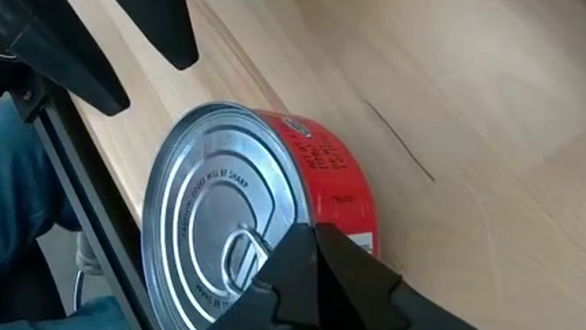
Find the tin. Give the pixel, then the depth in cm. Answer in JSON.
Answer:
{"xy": [240, 215], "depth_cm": 13.3}

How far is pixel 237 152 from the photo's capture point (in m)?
0.13

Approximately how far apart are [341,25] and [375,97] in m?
0.03

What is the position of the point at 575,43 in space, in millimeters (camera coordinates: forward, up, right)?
(138, 37, 86)

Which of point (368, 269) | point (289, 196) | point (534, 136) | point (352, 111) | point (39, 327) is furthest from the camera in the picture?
point (39, 327)

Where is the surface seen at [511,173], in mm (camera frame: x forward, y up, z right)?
(145, -3, 70)

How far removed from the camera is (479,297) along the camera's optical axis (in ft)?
0.49

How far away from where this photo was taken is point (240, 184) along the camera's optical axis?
5.22 inches

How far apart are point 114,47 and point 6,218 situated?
1.505ft

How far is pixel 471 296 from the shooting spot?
5.89 inches

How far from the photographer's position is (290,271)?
78mm

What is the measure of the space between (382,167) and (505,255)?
49 mm

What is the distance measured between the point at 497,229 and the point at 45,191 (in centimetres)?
60.3

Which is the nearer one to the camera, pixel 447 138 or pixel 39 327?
pixel 447 138

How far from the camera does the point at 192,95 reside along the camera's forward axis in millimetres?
206

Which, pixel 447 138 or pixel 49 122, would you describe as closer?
pixel 447 138

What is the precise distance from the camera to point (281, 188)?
124mm

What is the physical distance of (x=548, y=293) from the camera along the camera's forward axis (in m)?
0.14
